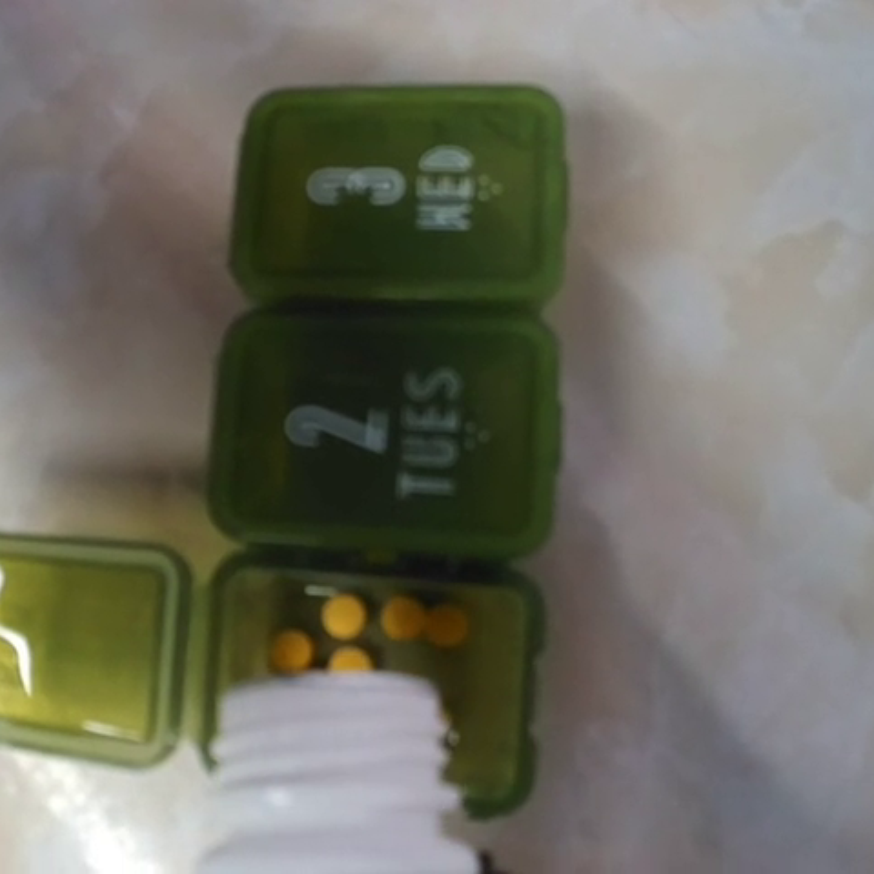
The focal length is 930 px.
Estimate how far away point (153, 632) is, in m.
0.11
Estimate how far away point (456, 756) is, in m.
0.10
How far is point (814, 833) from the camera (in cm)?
11.0
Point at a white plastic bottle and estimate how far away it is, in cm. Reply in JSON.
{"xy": [330, 787], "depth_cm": 8.0}
